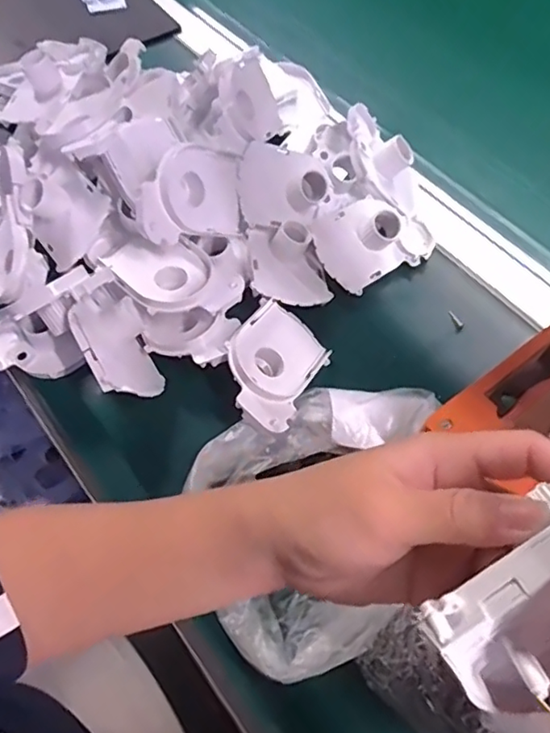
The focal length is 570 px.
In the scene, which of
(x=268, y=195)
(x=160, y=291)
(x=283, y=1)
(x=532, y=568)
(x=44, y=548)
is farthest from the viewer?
(x=283, y=1)

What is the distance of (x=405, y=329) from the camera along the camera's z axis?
0.461 meters

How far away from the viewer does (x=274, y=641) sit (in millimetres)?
332

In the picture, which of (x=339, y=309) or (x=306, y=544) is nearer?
(x=306, y=544)

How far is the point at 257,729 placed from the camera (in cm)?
32.9

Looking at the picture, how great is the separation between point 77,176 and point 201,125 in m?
0.116

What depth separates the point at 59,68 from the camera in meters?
0.514

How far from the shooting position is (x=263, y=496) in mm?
236

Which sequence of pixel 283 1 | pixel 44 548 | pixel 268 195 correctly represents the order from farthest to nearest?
pixel 283 1 > pixel 268 195 > pixel 44 548

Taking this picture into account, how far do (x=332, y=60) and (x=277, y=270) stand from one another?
134.8cm

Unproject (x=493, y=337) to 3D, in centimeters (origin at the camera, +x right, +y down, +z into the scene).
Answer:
(17.4, -2.3, 45.6)

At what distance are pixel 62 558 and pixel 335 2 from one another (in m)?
1.520

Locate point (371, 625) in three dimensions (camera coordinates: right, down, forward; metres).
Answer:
(0.054, 0.145, 0.320)

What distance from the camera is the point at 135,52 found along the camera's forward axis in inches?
20.71

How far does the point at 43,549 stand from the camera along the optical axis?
279 millimetres

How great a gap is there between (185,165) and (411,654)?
339mm

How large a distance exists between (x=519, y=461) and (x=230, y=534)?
4.70 inches

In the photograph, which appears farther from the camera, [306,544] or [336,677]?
[336,677]

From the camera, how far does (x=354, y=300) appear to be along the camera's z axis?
1.542 feet

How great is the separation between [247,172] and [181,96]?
0.095 m

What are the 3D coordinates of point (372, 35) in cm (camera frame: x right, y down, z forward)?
(24.5, -83.1, 143.3)

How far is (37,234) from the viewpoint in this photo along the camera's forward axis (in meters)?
0.457

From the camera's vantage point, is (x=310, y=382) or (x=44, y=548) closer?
(x=44, y=548)
